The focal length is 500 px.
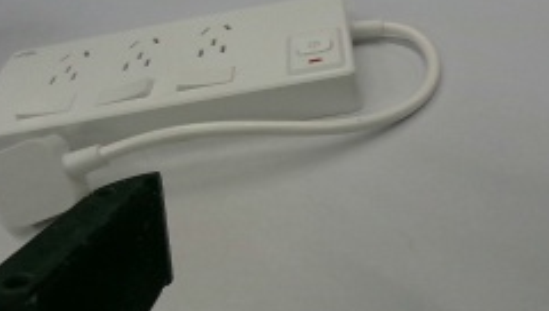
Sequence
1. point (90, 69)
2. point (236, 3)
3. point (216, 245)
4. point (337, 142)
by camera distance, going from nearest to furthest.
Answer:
point (216, 245) < point (337, 142) < point (90, 69) < point (236, 3)

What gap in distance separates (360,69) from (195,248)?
13.5 cm

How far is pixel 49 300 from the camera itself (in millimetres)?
66

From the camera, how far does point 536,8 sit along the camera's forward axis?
28.0cm

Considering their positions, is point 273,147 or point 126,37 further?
point 126,37

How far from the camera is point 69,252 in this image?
0.233 feet

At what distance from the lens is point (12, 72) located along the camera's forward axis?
1.051 ft

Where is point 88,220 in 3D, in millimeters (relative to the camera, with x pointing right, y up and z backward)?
(-28, -10, -79)

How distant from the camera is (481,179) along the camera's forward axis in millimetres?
202

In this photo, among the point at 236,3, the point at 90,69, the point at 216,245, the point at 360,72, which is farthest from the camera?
the point at 236,3

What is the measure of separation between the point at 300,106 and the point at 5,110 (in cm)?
16.0

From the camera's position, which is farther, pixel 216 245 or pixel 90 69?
pixel 90 69

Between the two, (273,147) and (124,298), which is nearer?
(124,298)

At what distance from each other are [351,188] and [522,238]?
0.074 meters

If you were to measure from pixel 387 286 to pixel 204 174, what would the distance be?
4.28 inches

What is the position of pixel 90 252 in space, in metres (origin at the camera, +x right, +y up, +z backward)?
(-0.026, -0.014, -0.074)

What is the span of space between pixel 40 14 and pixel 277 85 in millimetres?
283

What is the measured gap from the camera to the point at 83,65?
30.5 cm

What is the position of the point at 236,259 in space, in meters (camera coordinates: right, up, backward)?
(-0.015, -0.043, -0.207)

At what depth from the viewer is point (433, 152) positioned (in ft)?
0.721

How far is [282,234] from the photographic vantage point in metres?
0.210

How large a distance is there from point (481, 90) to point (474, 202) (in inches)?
2.89

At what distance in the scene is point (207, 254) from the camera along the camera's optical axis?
213 millimetres
